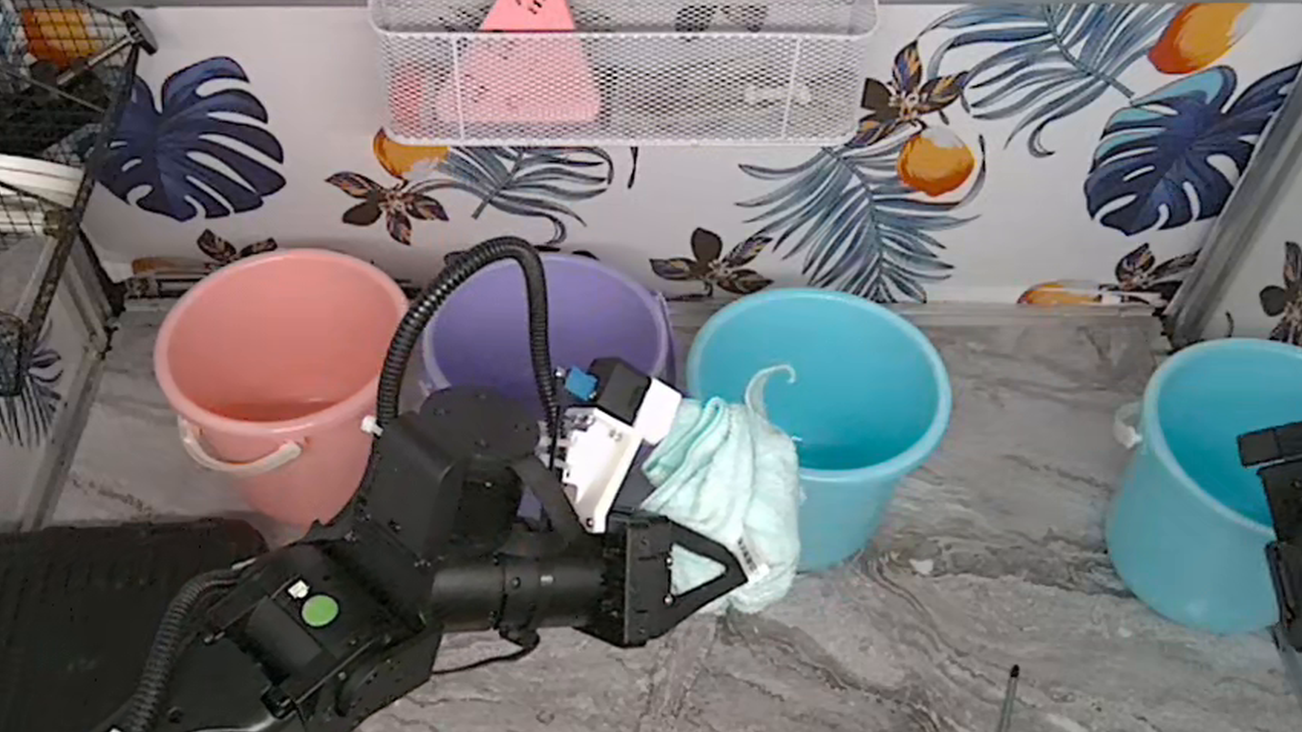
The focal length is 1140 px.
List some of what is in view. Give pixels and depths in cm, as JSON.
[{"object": "black ribbed case", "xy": [9, 650], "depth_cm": 89.6}, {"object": "pink triangular sponge", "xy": [524, 63], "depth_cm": 92.4}]
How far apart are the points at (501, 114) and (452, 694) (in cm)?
48.0
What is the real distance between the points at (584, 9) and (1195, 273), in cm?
71.7
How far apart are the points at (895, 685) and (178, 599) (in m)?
0.661
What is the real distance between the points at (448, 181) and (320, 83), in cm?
16.1
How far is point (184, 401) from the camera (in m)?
0.926
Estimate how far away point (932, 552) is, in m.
1.055
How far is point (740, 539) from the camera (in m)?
0.631
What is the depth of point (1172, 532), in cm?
88.7
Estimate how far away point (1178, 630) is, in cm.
99.9
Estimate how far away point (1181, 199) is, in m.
1.175
